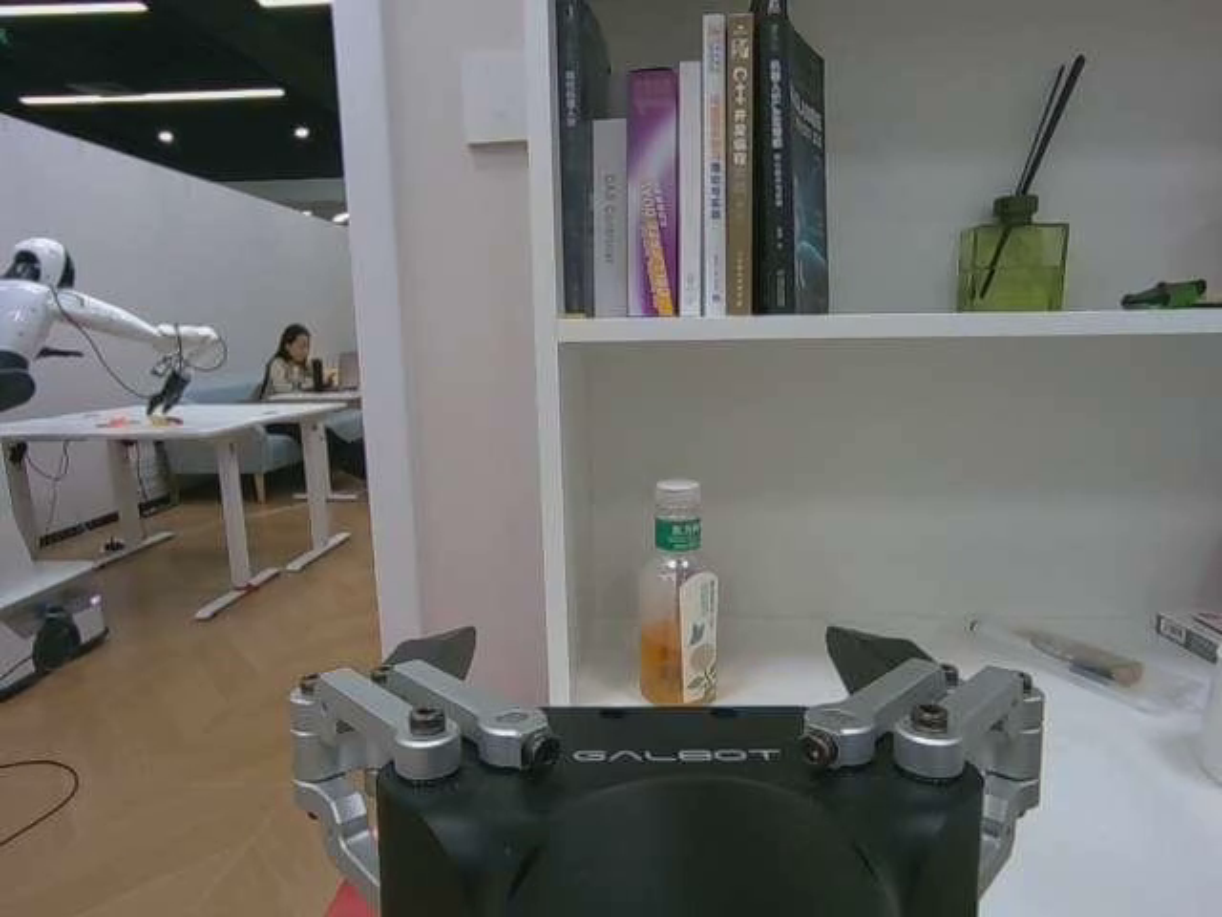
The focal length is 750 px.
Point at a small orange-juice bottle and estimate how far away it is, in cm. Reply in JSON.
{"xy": [678, 619], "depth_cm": 64.4}
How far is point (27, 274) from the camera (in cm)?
260.2
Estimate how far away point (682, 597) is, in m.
0.640
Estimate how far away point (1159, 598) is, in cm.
84.7
